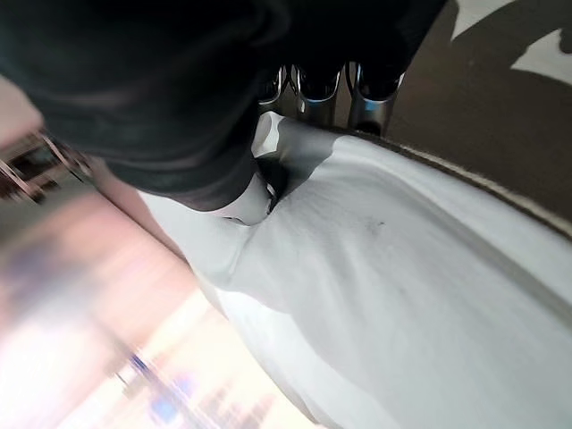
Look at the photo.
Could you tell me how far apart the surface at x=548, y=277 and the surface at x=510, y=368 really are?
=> 3.7 cm
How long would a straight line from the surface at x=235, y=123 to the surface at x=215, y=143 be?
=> 0.8 cm
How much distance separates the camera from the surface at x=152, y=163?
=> 7.2 cm
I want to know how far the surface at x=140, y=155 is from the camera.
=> 6.8 cm
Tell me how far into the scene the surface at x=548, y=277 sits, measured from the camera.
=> 10.6 cm
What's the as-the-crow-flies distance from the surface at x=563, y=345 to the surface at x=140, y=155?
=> 14.6 cm
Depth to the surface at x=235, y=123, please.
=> 7.6 cm
